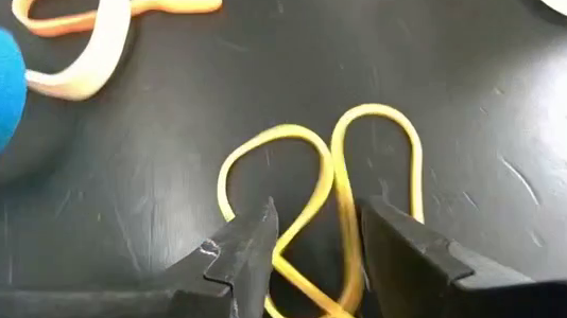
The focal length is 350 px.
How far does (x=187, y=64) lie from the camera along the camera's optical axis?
12.4 centimetres

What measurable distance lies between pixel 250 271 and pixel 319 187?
0.050m

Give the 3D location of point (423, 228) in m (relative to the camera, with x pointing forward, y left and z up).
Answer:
(0.080, -0.033, -0.016)

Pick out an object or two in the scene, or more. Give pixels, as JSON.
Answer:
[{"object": "twisted yellow band", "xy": [327, 180]}]

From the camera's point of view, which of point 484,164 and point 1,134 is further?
point 484,164

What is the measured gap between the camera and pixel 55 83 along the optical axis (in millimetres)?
106

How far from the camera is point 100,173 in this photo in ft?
0.366

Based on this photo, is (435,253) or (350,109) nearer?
(435,253)

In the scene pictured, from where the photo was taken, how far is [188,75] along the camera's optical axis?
0.122m

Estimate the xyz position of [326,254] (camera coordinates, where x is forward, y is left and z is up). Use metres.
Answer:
(0.108, -0.013, -0.030)

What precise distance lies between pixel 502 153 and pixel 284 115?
0.079 meters

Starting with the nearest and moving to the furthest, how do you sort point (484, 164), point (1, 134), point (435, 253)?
point (435, 253) < point (1, 134) < point (484, 164)

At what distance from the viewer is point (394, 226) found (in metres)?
0.081

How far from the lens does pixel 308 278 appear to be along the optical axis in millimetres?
106

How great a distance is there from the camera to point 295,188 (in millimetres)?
113

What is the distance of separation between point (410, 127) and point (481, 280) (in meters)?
0.070

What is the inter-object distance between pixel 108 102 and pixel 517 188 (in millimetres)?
143

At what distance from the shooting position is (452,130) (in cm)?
12.1
